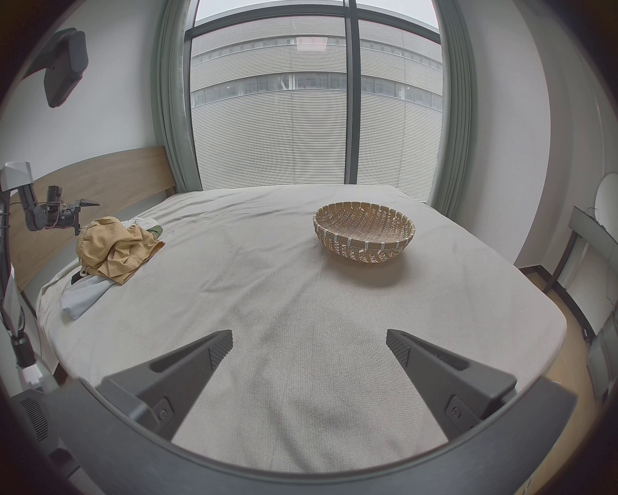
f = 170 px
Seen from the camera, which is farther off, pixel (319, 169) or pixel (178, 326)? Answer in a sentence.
Pixel (319, 169) is the more distant one.
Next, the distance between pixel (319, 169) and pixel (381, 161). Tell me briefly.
Around 541 millimeters, point to point.
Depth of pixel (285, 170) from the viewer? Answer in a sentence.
I'd estimate 1371 millimeters.
